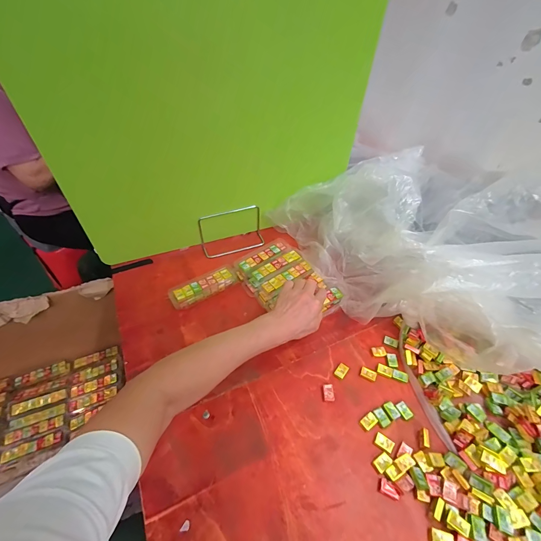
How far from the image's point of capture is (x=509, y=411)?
1.496 ft

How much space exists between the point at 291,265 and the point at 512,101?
62.3 cm

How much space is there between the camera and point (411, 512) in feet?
1.256

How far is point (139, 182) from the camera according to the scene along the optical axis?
57.7 centimetres

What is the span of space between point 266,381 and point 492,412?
368 millimetres

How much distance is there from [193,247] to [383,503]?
1.943ft

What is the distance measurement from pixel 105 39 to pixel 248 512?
0.656 m

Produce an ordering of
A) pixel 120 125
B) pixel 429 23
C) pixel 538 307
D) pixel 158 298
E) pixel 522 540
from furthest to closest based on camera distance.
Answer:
pixel 429 23
pixel 158 298
pixel 120 125
pixel 538 307
pixel 522 540

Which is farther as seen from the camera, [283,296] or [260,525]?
[283,296]

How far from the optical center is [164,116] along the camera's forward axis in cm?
53.6

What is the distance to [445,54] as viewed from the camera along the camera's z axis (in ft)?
2.340

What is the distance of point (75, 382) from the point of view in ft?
2.623

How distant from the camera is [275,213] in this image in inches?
26.28

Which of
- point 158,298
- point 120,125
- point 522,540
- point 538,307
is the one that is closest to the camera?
point 522,540

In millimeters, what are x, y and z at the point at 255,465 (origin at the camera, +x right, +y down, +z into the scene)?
(-21, 279, 412)

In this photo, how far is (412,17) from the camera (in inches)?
28.74

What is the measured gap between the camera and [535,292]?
1.352 feet

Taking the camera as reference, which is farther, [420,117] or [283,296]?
[420,117]

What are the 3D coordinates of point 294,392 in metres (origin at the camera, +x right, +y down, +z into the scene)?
(0.041, 0.204, 0.481)

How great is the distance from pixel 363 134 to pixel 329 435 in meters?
0.883

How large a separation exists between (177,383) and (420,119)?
2.966 feet

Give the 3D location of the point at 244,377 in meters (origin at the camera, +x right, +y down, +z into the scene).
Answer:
(-0.044, 0.185, 0.493)

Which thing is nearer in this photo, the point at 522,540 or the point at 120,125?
the point at 522,540
